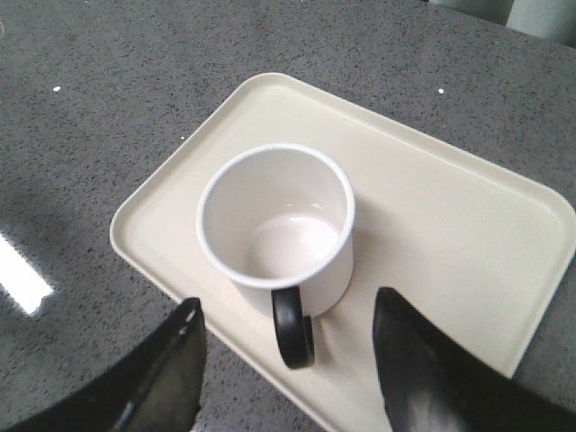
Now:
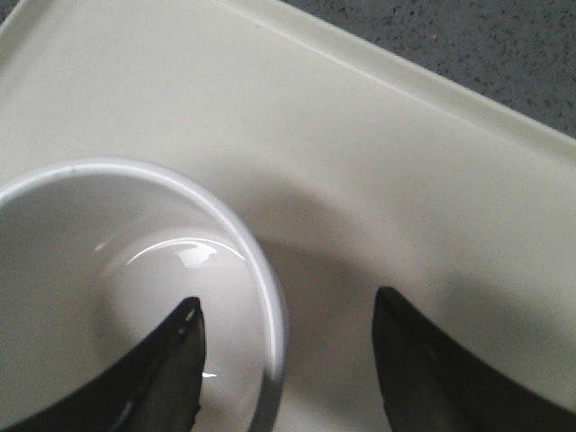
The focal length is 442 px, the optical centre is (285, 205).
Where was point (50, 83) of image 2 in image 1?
[230, 144]
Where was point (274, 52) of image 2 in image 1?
[351, 133]
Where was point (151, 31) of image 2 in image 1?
[285, 122]
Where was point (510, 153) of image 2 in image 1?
[483, 185]
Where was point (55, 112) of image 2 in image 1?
[231, 157]
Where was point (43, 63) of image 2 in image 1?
[228, 135]
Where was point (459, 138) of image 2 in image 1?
[453, 176]
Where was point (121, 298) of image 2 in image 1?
[257, 246]
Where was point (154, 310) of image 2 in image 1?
[275, 253]
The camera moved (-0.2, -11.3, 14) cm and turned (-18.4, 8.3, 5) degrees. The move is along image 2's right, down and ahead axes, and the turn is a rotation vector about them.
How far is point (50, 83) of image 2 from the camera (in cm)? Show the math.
Match in image 1: (230, 144)
Lens distortion: small
Without the rotation = (230, 144) rotated by (18.4, -8.3, -5) degrees = (141, -9)
Shift in y = -9 − 83 = -92 px
Pixels from centre = -9 − 205 = -214 px
Depth = (focal length × move down − pixels from centre × move ahead) / shift = (442 × (-11.3) − (-214) × 14) / (-92) = (-4994.6 − (-2996)) / (-92) = -1998.6 / (-92) = 21.7 cm
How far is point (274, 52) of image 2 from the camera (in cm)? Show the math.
Match in image 1: (351, 133)
Lens distortion: small
Without the rotation = (351, 133) rotated by (18.4, -8.3, -5) degrees = (276, -28)
Shift in y = -28 − 52 = -80 px
Pixels from centre = -28 − 205 = -233 px
Depth = (focal length × move down − pixels from centre × move ahead) / shift = (442 × (-11.3) − (-233) × 14) / (-80) = (-4994.6 − (-3262)) / (-80) = -1732.6 / (-80) = 21.7 cm
